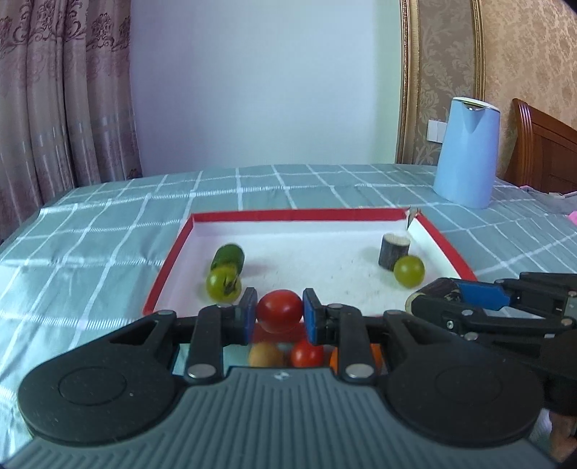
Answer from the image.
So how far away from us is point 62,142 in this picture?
~26.0 inches

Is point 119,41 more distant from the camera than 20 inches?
yes

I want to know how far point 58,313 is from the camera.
~8.1 inches

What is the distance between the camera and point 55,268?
~10.6 inches

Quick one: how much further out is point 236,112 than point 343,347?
~39.2 inches

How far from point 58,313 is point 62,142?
~32.3 inches

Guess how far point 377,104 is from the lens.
~39.6 inches

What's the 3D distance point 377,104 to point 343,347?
~45.5 inches

